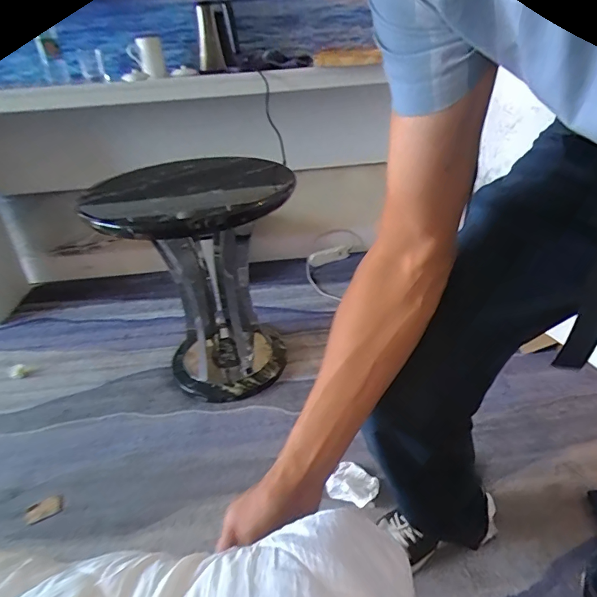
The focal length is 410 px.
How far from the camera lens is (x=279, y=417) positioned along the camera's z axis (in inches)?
43.04

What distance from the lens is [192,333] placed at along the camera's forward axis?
1314 mm

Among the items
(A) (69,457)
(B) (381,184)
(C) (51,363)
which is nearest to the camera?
(A) (69,457)

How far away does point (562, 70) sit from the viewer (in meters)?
0.220

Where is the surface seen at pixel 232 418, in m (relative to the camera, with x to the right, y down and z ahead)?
(-0.176, 0.320, 1.110)

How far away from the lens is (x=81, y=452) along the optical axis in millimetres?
1016

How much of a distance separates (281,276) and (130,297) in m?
0.603

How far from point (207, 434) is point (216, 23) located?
1.144m

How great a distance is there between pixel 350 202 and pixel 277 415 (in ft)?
3.420

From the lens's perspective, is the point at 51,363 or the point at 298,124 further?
the point at 51,363

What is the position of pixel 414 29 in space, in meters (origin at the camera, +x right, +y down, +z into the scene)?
(0.073, -0.171, 0.263)

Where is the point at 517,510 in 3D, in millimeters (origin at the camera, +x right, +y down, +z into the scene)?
(443, 428, 839)

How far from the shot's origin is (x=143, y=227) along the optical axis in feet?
2.624

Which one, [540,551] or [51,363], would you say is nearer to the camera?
[540,551]

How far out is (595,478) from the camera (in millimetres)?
879

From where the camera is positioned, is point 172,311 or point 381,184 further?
point 381,184

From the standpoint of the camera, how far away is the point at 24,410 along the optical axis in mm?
1148

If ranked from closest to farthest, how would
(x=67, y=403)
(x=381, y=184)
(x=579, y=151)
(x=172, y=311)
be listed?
(x=579, y=151), (x=67, y=403), (x=172, y=311), (x=381, y=184)

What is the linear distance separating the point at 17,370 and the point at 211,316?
59.6 centimetres

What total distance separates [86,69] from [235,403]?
3.150 feet

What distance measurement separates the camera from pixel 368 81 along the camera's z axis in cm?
120.6

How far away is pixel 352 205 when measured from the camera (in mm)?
1795

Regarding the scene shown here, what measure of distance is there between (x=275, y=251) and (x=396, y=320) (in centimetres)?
135.8
